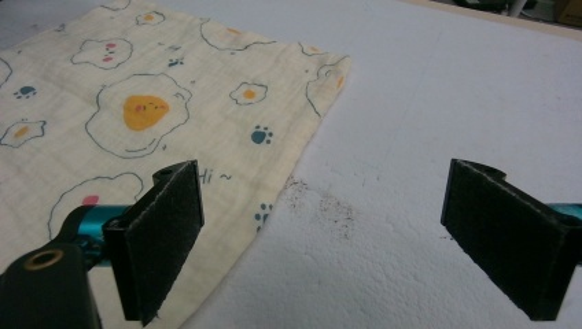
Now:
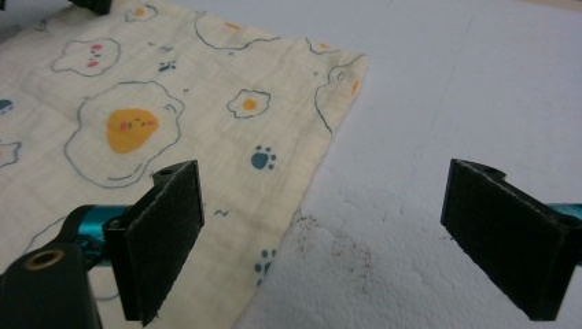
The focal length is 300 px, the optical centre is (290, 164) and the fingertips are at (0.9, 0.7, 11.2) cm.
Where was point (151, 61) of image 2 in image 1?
[161, 57]
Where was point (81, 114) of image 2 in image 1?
[100, 99]
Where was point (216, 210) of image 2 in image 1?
[221, 174]
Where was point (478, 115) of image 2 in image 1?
[443, 107]
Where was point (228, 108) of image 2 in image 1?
[230, 97]
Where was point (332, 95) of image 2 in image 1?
[320, 88]
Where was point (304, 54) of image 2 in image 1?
[296, 55]
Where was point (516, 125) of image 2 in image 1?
[475, 115]
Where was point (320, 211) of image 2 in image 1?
[310, 178]
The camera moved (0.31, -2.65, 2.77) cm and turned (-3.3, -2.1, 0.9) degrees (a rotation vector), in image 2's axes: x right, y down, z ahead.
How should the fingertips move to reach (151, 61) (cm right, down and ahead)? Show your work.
Match in image 1: (161, 57)
Lens distortion: small
With the camera's turn undone = (161, 57) rotated by (3.3, 2.1, -0.9) degrees = (169, 41)
Parallax in y = 41 - 61 = -20 px
Pixels from centre = 41 - 164 = -123 px
Depth = (focal length * move down - pixels from centre * move ahead) / parallax = (300 * (-2.65) - (-123) * 2.77) / (-20) = (-795 - (-340.71)) / (-20) = -454.29 / (-20) = 22.7 cm
Right of the camera = (x - centre x) * depth / focal length = (151 - 290) * 22.7 / 300 = -10.5 cm
Down from the camera = (y - centre y) * depth / focal length = (61 - 164) * 22.7 / 300 = -7.8 cm
Offset = (right, down, depth) - fingertips = (-10.5, -7.8, 22.7) - (0.9, 0.7, 11.2) = (-11.4, -8.5, 11.5) cm
If I closed now, would that point be between the fingertips? no
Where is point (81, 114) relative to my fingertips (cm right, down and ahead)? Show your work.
Match in image 1: (100, 99)
Lens distortion: small
With the camera's turn undone = (100, 99) rotated by (3.3, 2.1, -0.9) degrees = (111, 85)
Parallax in x = 111 - 81 = 30 px
Pixels from centre = 111 - 290 = -179 px
Depth = (focal length * move right - pixels from centre * move ahead) / parallax = (300 * 0.31 - (-179) * 2.77) / 30 = (93 - (-495.83)) / 30 = 588.83 / 30 = 19.6 cm
Right of the camera = (x - centre x) * depth / focal length = (81 - 290) * 19.6 / 300 = -13.7 cm
Down from the camera = (y - centre y) * depth / focal length = (114 - 164) * 19.6 / 300 = -3.3 cm
Offset = (right, down, depth) - fingertips = (-13.7, -3.3, 19.6) - (0.9, 0.7, 11.2) = (-14.6, -4.0, 8.4) cm
If I closed now, would that point be between the fingertips? no
